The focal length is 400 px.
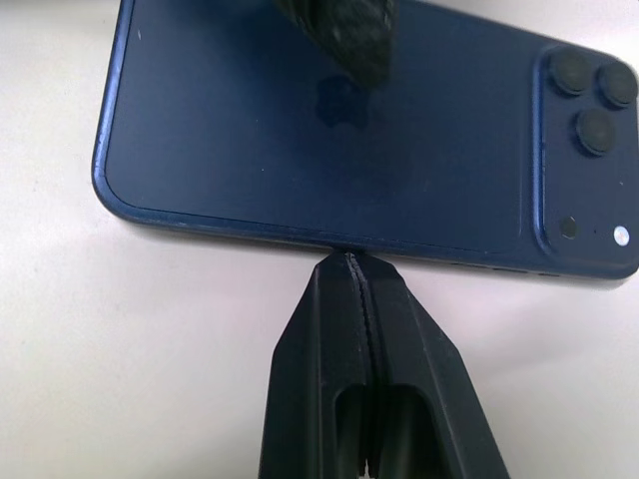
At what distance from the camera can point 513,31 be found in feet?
0.368

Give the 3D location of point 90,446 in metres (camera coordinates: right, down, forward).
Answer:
(-0.048, 0.045, 0.084)

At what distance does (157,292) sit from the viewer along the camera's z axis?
0.308 ft

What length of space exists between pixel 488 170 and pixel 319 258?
51 mm

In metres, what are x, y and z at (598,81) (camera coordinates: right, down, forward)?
(0.085, -0.047, 0.116)

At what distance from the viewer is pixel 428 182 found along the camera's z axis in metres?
0.098

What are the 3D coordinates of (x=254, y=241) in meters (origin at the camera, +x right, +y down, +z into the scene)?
(-0.015, 0.001, 0.100)

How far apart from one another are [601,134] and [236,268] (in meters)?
0.110

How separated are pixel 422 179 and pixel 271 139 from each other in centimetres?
3.8

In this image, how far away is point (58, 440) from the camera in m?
0.083

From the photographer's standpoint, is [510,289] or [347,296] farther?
[510,289]

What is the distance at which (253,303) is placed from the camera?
0.097m

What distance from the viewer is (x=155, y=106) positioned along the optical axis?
0.285ft

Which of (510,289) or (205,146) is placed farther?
(510,289)

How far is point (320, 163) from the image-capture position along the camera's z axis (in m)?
0.092

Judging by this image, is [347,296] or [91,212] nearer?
[347,296]

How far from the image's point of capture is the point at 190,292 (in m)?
0.095

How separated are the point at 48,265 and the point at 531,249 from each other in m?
0.119

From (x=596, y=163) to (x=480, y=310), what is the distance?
2.14 inches

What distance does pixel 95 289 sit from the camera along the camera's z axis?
0.092 m

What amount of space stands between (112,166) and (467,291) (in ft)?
0.310
